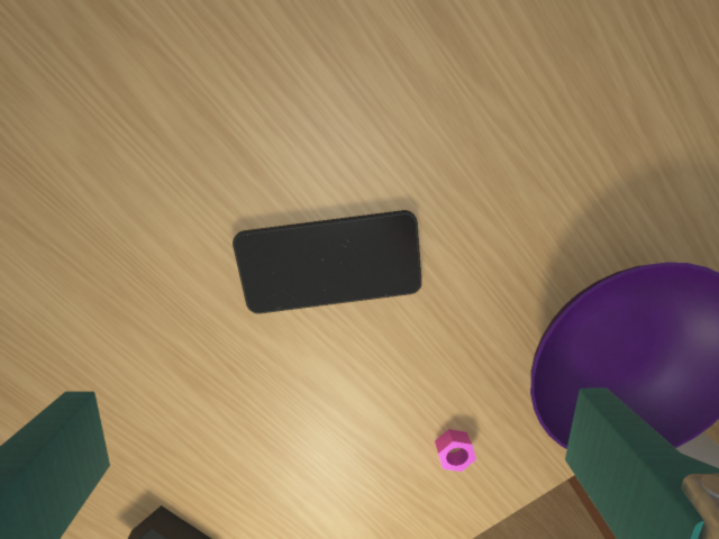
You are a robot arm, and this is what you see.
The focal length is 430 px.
Q1. For the tool to point directly at the nut located at [458, 456], does it move up or down in the camera picture? Answer in a sentence.
A1. Shift down, then it points at the nut located at [458, 456].

Q2. In a straight line, how far is the bowl located at [635, 350] from the fingertips? Tell me briefly.
A2. My estimate: 383 millimeters.

Q3. what's the forward distance to the phone located at [329, 262] from the fingertips along the gripper's axis
Tell me briefly.
A3. Around 243 millimeters forward.

Q4. Along the line the hand is pointing, how far ahead of the fingertips does the nut located at [458, 456] lie? Tell me briefly.
A4. Estimated 248 millimeters.

Q5. What move in the gripper's own frame would carry the fingertips to point [681, 144]? Reply in plain English.
A5. Estimate: 259 millimeters to the right, 50 millimeters up and 254 millimeters forward.

Q6. what sideways move puts the gripper in line with the nut located at [458, 456]? Answer in a sentence.
A6. It comes to 107 millimeters to the right.

